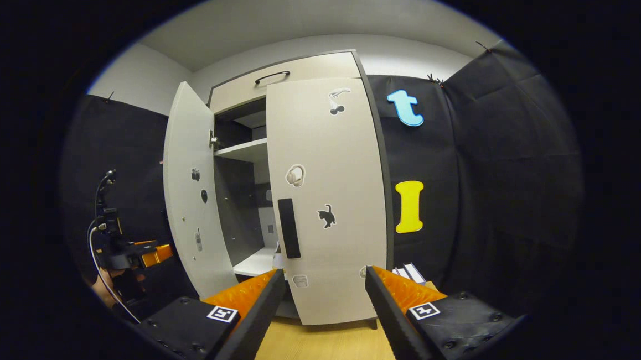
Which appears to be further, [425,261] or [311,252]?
[425,261]

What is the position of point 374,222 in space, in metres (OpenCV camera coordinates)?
(0.124, 0.108, 0.383)

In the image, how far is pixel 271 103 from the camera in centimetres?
39.4

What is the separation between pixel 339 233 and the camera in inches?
15.09

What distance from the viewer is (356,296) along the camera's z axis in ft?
1.23

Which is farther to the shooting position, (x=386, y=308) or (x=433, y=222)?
(x=433, y=222)

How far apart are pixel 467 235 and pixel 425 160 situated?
582 millimetres

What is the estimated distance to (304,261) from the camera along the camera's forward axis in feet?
1.25

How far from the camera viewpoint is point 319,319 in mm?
374

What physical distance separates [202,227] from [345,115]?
49.6cm

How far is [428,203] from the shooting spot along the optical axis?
859 mm

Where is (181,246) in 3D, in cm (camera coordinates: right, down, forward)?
(-33.4, 17.2, 29.7)

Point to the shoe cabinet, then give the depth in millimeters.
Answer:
[292, 70], 440 millimeters

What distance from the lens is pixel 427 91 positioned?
87.5 cm

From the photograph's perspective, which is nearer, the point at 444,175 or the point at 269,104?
the point at 269,104

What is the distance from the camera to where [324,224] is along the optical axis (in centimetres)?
38.4

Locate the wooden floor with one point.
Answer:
[320, 347]

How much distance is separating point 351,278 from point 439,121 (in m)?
1.07

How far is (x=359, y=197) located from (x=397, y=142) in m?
0.66
